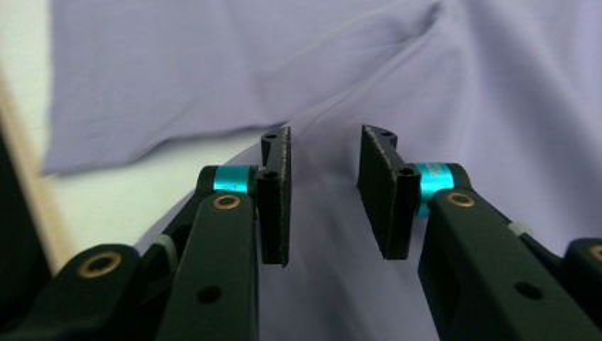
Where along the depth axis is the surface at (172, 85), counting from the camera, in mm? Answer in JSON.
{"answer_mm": 169}
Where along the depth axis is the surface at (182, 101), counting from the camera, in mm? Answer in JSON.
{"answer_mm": 165}
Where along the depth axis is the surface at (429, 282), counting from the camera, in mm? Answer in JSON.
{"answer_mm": 73}
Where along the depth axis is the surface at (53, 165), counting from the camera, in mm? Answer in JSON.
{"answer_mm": 154}
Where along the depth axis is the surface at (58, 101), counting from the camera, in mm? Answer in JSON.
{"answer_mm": 165}
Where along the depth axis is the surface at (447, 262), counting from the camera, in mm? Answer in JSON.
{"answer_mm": 64}
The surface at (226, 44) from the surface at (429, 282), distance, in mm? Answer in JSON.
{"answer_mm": 159}
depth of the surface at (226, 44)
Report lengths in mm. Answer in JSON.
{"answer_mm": 175}
